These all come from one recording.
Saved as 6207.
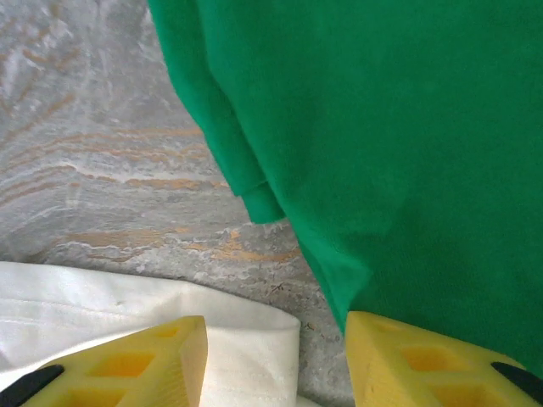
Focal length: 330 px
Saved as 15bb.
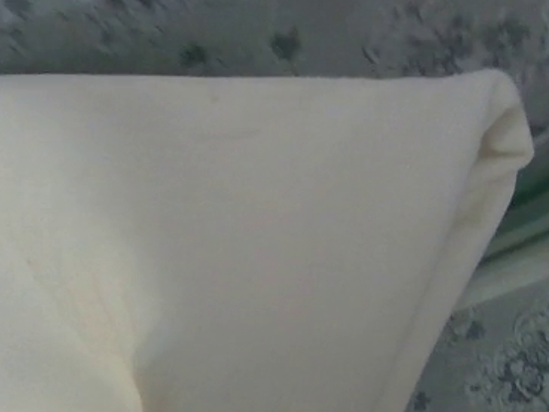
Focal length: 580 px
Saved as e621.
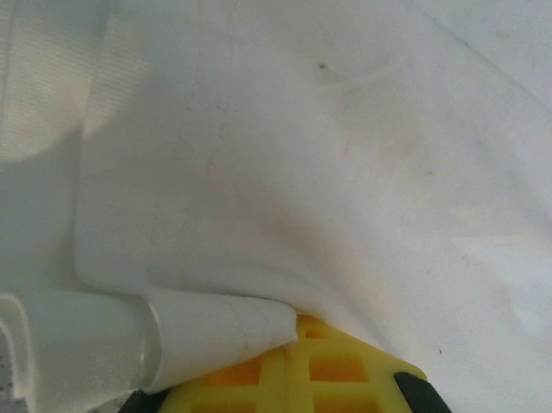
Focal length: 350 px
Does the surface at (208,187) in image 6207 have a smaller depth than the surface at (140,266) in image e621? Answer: No
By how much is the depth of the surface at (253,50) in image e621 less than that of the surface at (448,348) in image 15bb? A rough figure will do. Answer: 0.25 metres
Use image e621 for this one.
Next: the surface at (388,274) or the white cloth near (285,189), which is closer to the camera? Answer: The white cloth near (285,189)
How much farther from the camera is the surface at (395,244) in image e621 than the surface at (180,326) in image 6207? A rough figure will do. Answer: 0.02 metres
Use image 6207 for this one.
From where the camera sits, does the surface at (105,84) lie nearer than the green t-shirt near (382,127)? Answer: No
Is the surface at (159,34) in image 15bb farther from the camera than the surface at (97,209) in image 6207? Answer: Yes
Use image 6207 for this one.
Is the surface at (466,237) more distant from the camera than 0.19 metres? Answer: No
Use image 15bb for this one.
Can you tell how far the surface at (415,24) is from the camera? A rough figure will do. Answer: 0.20 metres
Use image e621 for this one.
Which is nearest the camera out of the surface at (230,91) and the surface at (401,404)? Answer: The surface at (401,404)
